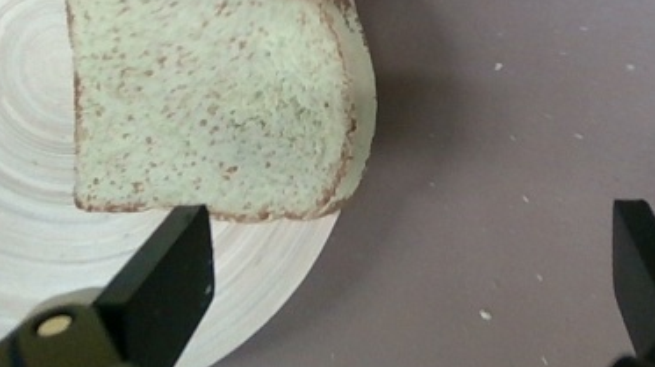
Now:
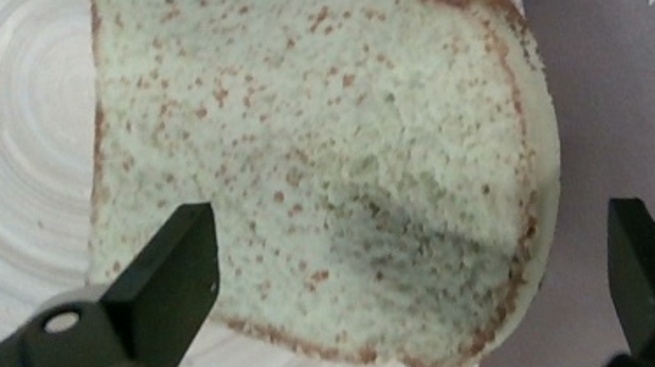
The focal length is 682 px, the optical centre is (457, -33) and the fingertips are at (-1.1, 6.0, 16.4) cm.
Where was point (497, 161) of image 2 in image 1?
[331, 87]
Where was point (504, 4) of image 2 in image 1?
out of view
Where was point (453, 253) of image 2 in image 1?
[310, 145]
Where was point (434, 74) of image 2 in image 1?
[292, 37]
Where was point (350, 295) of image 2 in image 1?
[251, 179]
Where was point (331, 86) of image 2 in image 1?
[232, 49]
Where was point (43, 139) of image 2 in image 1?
[32, 102]
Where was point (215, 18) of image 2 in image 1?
[154, 10]
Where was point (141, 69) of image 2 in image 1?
[105, 47]
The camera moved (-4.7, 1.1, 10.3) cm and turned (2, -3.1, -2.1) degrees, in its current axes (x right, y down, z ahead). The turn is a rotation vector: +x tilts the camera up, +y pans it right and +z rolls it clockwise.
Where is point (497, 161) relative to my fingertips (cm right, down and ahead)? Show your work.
Match in image 1: (331, 87)
Lens distortion: small
With the camera's turn undone = (331, 87) rotated by (-2, 3.1, 2.1) degrees = (363, 107)
Disparity in x = 363 − 497 = -134 px
Pixels from centre = 363 − 457 = -94 px
Depth = (focal length × move right − pixels from centre × move ahead) ÷ disparity = (682 × (-4.7) − (-94) × 10.3) ÷ (-134) = (-3205.4 − (-968.2)) ÷ (-134) = -2237.2 ÷ (-134) = 16.7 cm
Right of the camera = (x − centre x) × depth ÷ focal length = (497 − 457) × 16.7 ÷ 682 = 1.0 cm
Down from the camera = (y − centre y) × depth ÷ focal length = (161 − (-33)) × 16.7 ÷ 682 = 4.8 cm
Offset = (right, down, depth) − fingertips = (1.0, 4.8, 16.7) − (-1.1, 6.0, 16.4) = (2.1, -1.2, 0.3) cm
Between the fingers? maybe
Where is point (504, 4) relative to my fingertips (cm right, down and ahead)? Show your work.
Match in image 1: out of view, so can't triangulate
Estimated depth ≈ 17.3 cm
Right of the camera = (x − centre x) × depth ÷ focal length = (504 − 457) × 17.3 ÷ 682 = 1.2 cm
Down from the camera = (y − centre y) × depth ÷ focal length = (4 − (-33)) × 17.3 ÷ 682 = 0.9 cm
Offset = (right, down, depth) − fingertips = (1.2, 0.9, 17.3) − (-1.1, 6.0, 16.4) = (2.3, -5.1, 0.9) cm
Between the fingers? no
